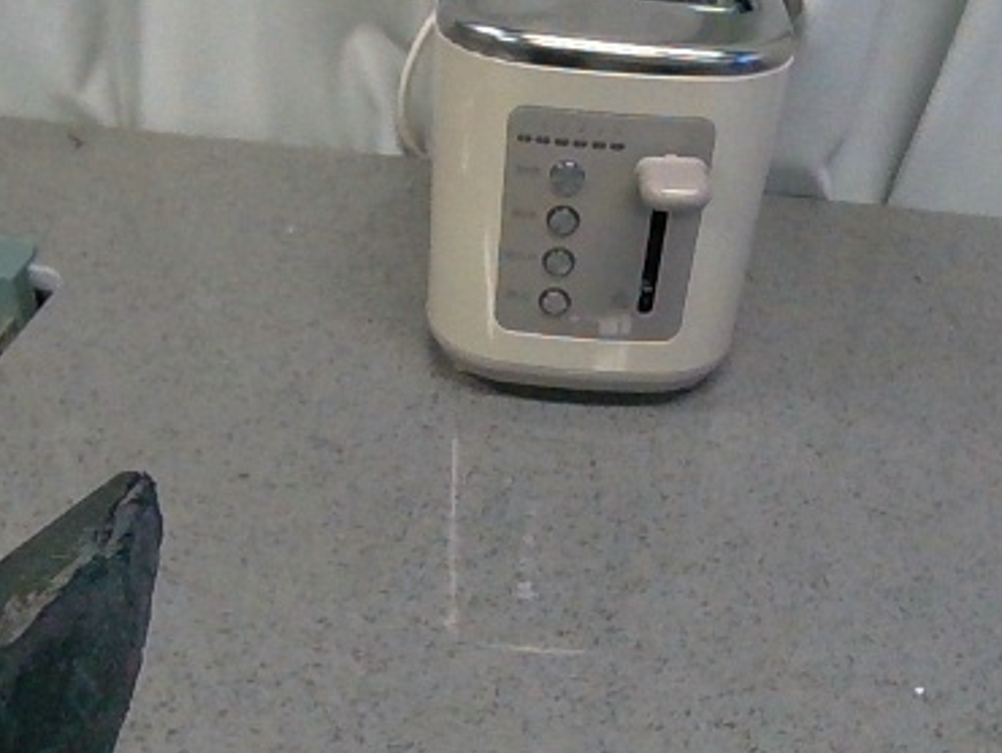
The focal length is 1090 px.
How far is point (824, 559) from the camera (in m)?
0.443
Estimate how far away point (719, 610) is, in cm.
41.6
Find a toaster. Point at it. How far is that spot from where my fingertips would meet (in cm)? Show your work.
Where the fingertips would meet: pixel (607, 510), depth ≈ 10.2 cm
Toaster: pixel (610, 41), depth ≈ 41.9 cm
Ahead = object depth - fingertip depth = 41.9 - 10.2 = 31.7 cm
Right of the fingertips ≈ 3.4 cm
Down from the fingertips ≈ -12.4 cm
Straight-line distance = √(ahead² + right² + down²) = √(31.7² + 3.4² + (-12.4)²) = 34.2 cm
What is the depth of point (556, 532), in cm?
44.8
